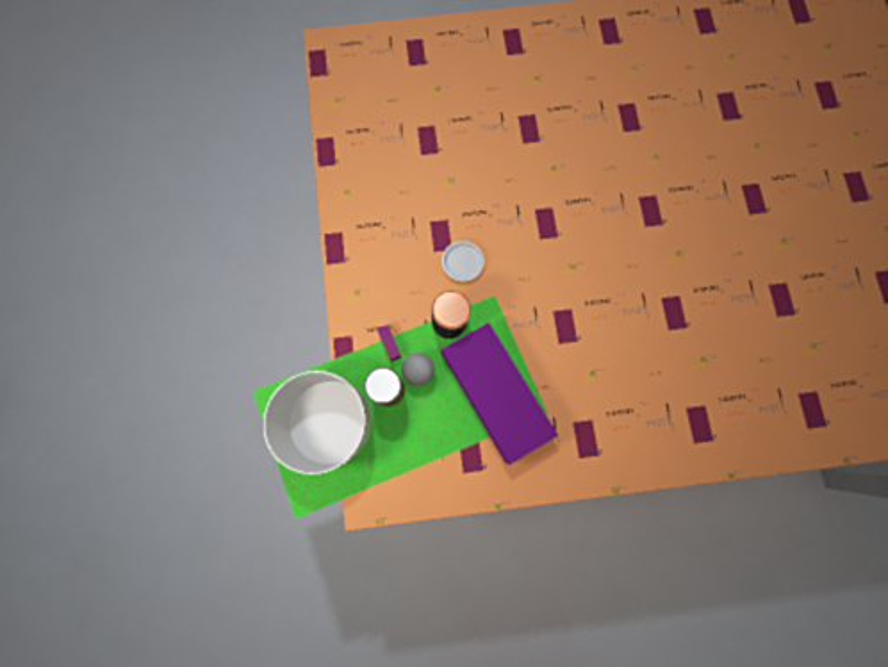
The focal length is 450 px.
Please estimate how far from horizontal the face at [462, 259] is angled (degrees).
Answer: 1
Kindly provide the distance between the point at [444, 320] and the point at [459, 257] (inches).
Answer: 8
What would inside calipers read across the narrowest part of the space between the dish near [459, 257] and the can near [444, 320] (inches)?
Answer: 2
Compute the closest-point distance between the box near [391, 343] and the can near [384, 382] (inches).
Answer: 1
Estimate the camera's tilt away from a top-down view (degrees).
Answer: 12
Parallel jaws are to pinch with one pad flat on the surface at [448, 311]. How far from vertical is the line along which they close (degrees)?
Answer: 0
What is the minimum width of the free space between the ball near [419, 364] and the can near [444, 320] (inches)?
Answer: 2
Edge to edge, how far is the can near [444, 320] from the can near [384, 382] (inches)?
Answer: 5
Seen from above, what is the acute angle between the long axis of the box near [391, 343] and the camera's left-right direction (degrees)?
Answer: 66
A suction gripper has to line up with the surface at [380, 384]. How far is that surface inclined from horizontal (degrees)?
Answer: 0
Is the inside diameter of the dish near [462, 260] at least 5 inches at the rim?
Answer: No
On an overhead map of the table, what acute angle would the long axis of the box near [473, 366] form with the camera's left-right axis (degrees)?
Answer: 60
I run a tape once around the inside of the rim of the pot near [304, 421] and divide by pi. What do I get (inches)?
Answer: 7
